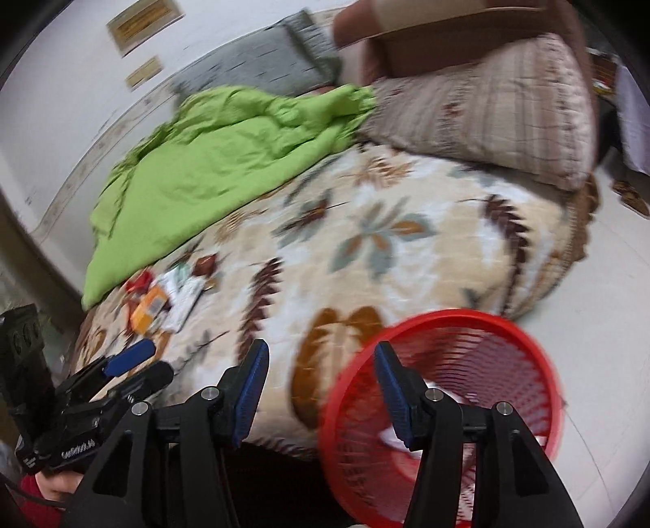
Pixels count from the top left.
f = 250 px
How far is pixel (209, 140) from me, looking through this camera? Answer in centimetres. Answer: 69.3 centimeters
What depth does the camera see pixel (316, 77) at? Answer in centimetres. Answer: 73.7 centimeters
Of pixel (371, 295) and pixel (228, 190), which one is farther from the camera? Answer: pixel (228, 190)
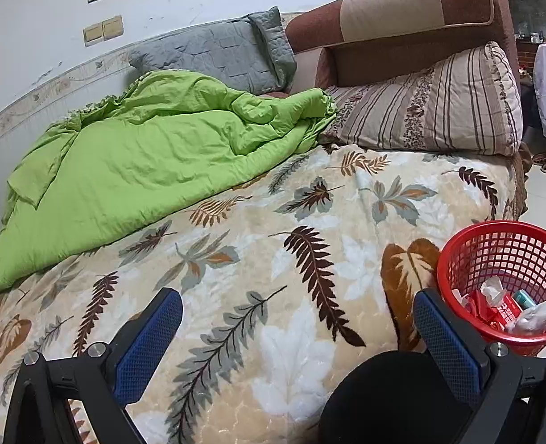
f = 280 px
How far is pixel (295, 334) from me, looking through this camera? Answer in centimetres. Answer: 27.3 centimeters
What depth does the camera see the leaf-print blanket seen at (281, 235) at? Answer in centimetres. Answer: 45.0 centimeters
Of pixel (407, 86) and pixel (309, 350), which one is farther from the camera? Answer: pixel (407, 86)
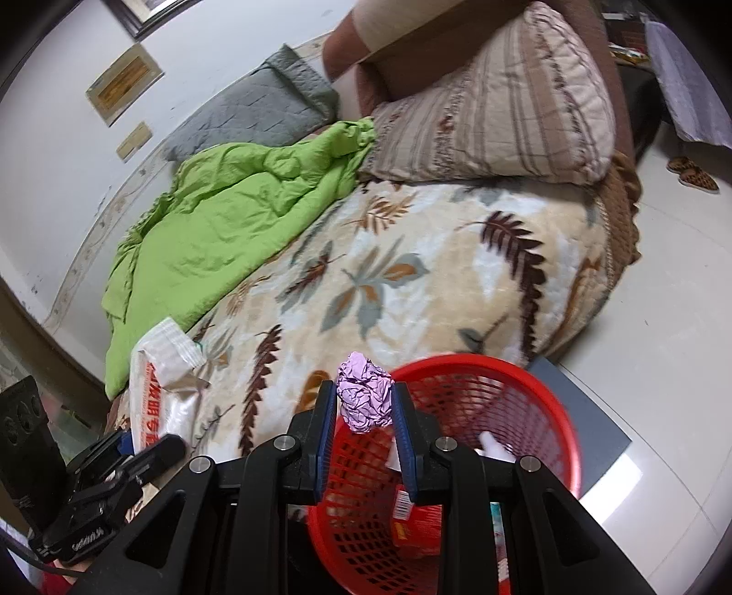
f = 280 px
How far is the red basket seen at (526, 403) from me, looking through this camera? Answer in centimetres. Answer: 17.9 centimeters
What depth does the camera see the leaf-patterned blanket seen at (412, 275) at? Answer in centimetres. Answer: 33.1 centimeters
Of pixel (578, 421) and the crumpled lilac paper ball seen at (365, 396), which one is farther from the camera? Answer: pixel (578, 421)
